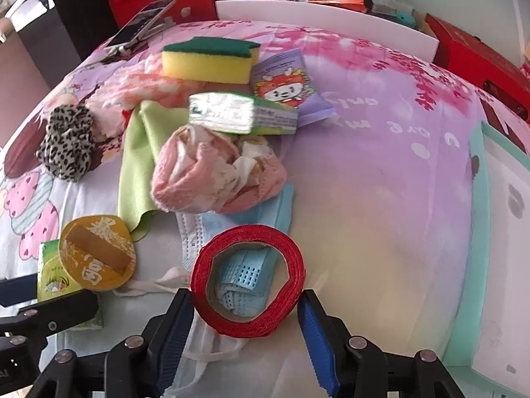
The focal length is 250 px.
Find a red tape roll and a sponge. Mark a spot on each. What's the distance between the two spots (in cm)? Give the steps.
Red tape roll: at (248, 236), depth ~ 11.2 cm
Sponge: at (214, 60), depth ~ 16.1 cm
Gap across the image ~ 13.6 cm
Depth gap = 16.1 - 11.2 = 4.9 cm
Straight-line distance = sqrt(gap across the image**2 + depth gap**2) = sqrt(13.6**2 + 4.9**2) = 14.5 cm
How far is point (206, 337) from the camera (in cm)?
12.6
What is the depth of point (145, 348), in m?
0.072
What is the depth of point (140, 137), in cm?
15.3
